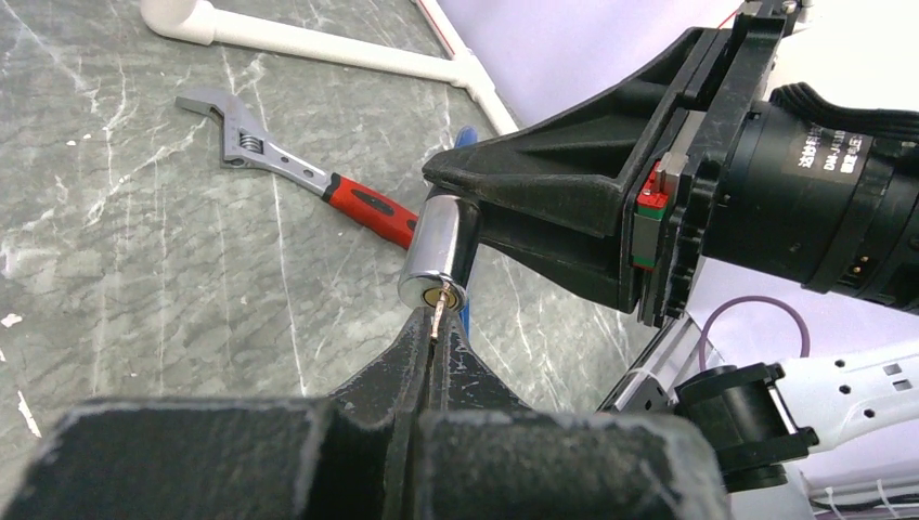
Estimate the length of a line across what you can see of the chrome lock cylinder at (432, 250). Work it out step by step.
Physical size ≈ 2.3 cm
Edge pixels: (410, 246), (473, 260)
Size in pixels = sqrt((473 - 410)^2 + (260 - 246)^2) = 65 px
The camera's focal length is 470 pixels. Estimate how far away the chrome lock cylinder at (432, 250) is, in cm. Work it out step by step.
Distance from the camera = focal length * physical size / size in pixels = 470 * 2.3 / 65 = 16.6 cm
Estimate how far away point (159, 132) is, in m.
0.330
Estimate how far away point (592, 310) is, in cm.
53.4
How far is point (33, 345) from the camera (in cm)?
23.0
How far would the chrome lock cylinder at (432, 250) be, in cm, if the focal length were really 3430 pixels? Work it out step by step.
Distance from the camera = focal length * physical size / size in pixels = 3430 * 2.3 / 65 = 121.4 cm
